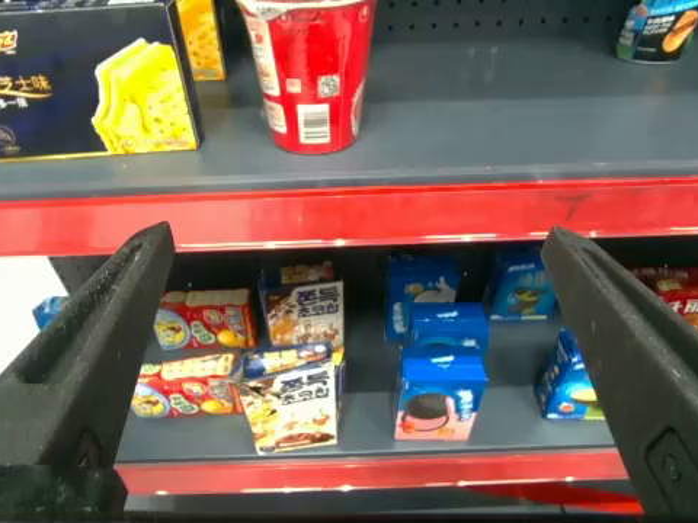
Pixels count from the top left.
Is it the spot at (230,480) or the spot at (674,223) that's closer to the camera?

The spot at (674,223).

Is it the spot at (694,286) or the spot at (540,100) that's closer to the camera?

The spot at (540,100).

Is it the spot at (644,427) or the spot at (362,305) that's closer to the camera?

The spot at (644,427).

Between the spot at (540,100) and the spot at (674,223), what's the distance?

About 15 cm.

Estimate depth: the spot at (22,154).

About 35 cm.

